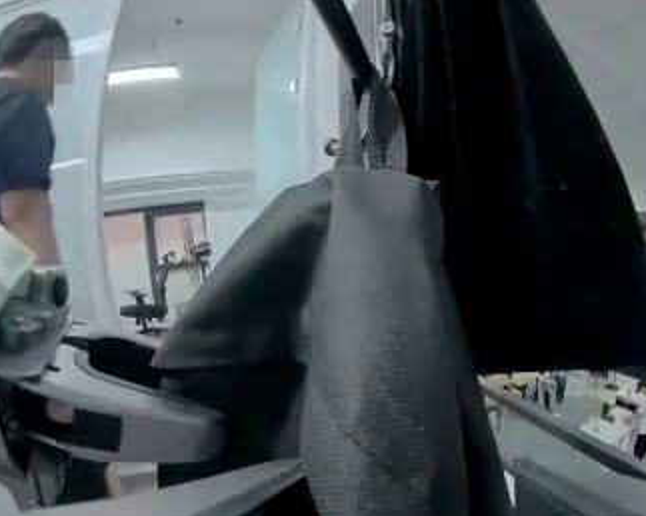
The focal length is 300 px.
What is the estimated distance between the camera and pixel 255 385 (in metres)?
0.142

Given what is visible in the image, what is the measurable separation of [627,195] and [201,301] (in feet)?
0.693

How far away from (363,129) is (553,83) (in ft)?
0.348

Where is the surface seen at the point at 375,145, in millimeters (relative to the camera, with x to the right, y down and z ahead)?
(27, -63, 167)

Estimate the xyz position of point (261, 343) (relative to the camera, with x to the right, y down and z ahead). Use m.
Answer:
(-0.029, 0.037, 0.137)

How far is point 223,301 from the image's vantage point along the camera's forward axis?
0.138 meters

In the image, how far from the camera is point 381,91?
0.171 metres

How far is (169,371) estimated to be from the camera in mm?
154

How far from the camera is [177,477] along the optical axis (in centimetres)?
15.4

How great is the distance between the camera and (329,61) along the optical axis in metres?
1.393

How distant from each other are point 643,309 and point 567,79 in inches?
4.99

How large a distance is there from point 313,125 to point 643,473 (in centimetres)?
157.1

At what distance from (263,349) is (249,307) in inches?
0.78

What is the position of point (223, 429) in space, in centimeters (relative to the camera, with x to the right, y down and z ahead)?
(-5.4, 8.2, 14.0)

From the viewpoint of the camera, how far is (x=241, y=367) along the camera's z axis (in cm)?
14.2

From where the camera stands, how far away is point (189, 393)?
0.481ft

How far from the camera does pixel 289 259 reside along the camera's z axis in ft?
0.443

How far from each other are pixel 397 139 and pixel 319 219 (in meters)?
0.069
